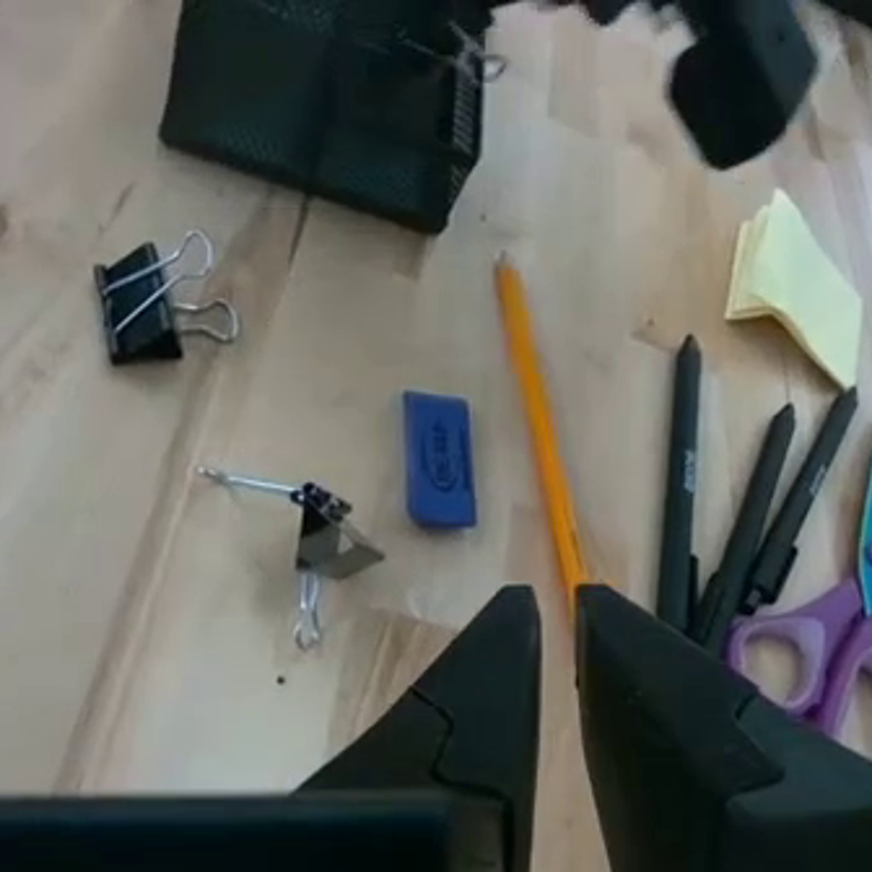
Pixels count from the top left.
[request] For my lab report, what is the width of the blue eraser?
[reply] 0.8 inches.
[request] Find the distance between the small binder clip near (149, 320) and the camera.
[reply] 9.5 inches.
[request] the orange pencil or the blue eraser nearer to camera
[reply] The blue eraser.
